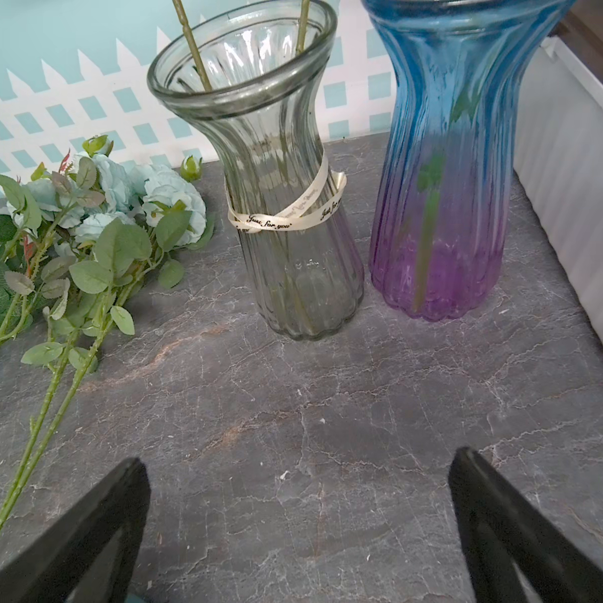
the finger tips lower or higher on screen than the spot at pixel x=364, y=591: higher
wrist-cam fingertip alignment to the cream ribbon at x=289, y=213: left: 0.4 cm / up: 3.4 cm
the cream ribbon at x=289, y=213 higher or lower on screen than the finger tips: higher
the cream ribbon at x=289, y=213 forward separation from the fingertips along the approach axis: 14.7 cm
